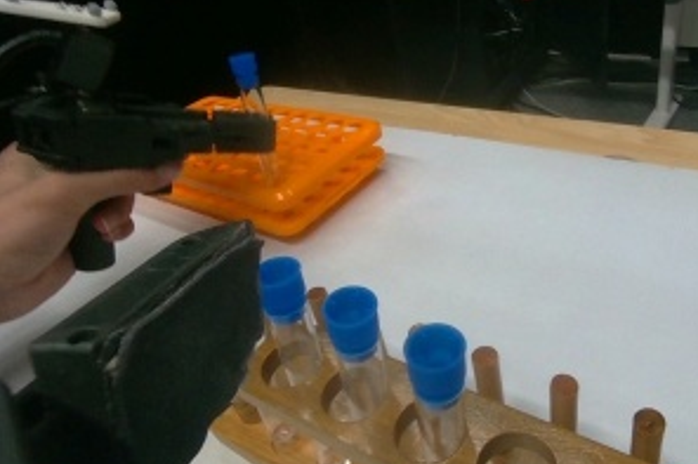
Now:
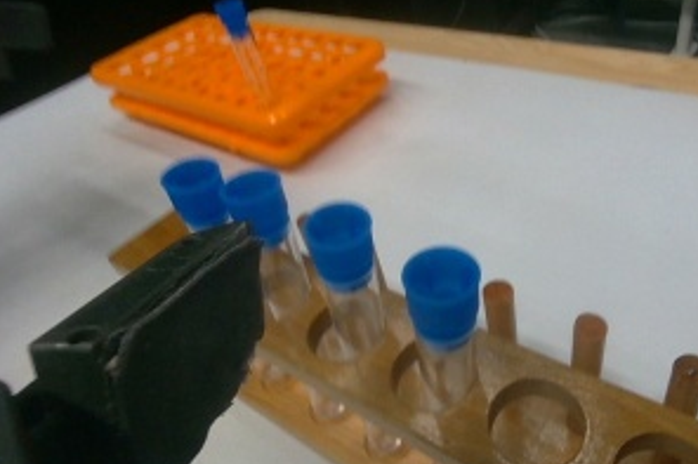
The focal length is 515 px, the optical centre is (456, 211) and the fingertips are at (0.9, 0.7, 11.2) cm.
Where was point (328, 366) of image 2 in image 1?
[339, 425]
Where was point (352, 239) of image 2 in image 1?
[361, 317]
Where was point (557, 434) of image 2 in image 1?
out of view
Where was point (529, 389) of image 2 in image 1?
[512, 442]
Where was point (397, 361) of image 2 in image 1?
[399, 420]
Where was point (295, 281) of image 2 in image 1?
[309, 350]
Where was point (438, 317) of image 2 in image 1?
[432, 381]
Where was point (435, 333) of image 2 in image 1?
[430, 395]
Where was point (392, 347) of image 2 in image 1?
[394, 408]
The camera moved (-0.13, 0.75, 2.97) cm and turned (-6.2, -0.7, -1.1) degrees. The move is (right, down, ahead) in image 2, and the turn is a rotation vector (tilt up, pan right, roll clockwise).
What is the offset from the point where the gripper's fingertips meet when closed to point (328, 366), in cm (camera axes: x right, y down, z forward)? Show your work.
In image 1: (339, 425)
Lens distortion: small
With the camera's turn undone = (339, 425) rotated by (6.2, 0.7, 1.1) degrees = (346, 360)
Parallax in x = 346 − 328 = 18 px
Pixels from centre = 346 − 456 = -110 px
Depth = (focal length × move right − pixels from centre × move ahead) ÷ parallax = (515 × (-0.13) − (-110) × 2.97) ÷ 18 = (-66.95 − (-326.7)) ÷ 18 = 259.75 ÷ 18 = 14.4 cm
Right of the camera = (x − centre x) × depth ÷ focal length = (328 − 456) × 14.4 ÷ 515 = -3.6 cm
Down from the camera = (y − centre y) × depth ÷ focal length = (366 − 211) × 14.4 ÷ 515 = 4.3 cm
From the fingertips = (right, down, depth) − fingertips = (-3.6, 4.3, 14.4) − (0.9, 0.7, 11.2) = (-4.5, 3.6, 3.2) cm
Is that point where the fingertips would close? no
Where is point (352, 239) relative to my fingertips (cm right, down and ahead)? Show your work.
In image 1: (361, 317)
Lens distortion: small, but there's too little parallax to triangulate reliably
Depth ≈ 12.6 cm
Right of the camera = (x − centre x) × depth ÷ focal length = (352 − 456) × 12.6 ÷ 515 = -2.5 cm
Down from the camera = (y − centre y) × depth ÷ focal length = (239 − 211) × 12.6 ÷ 515 = 0.7 cm
From the fingertips = (right, down, depth) − fingertips = (-2.5, 0.7, 12.6) − (0.9, 0.7, 11.2) = (-3.4, 0.0, 1.4) cm
Is that point where the fingertips would close? maybe
